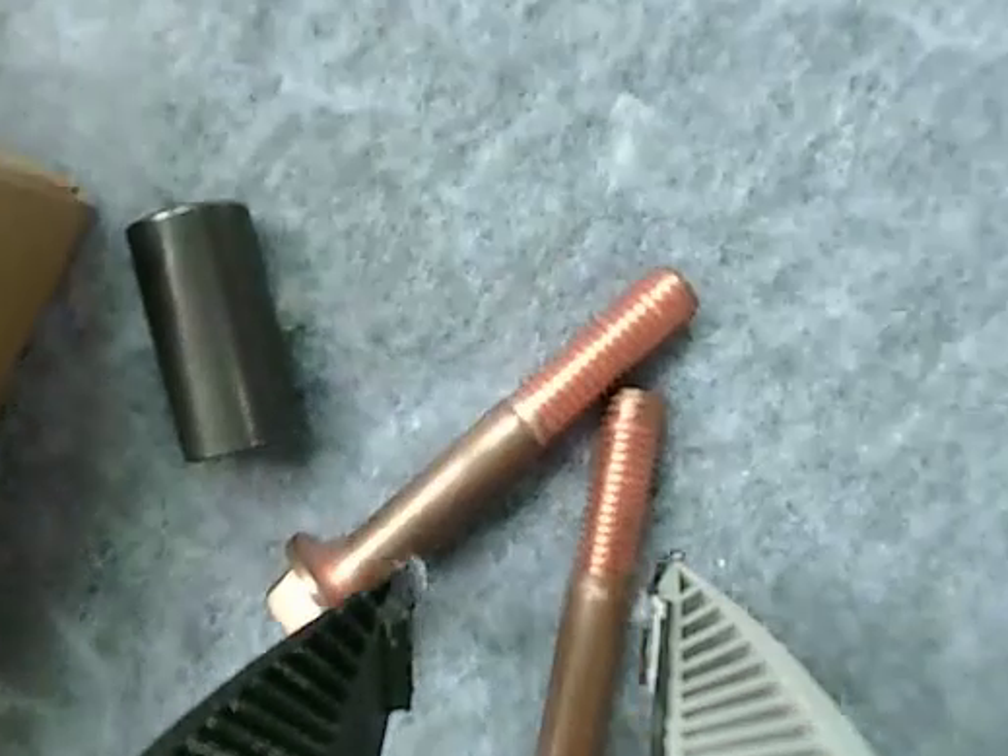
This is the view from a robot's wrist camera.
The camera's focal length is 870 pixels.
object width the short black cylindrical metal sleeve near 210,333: 1.8 centimetres
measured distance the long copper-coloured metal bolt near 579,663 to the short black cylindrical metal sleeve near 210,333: 7.1 centimetres
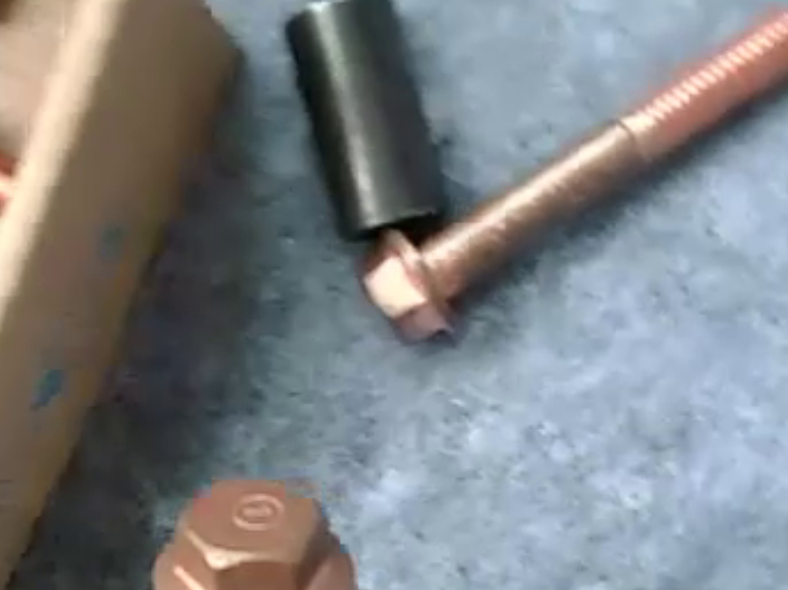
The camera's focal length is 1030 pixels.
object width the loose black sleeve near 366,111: 1.7 centimetres
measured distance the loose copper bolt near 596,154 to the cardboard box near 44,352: 8.8 centimetres
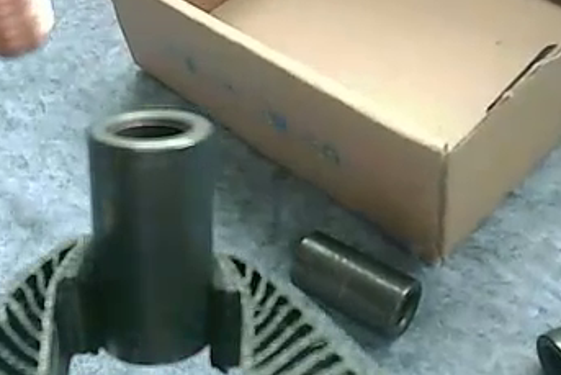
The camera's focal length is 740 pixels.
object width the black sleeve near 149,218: 1.8 centimetres
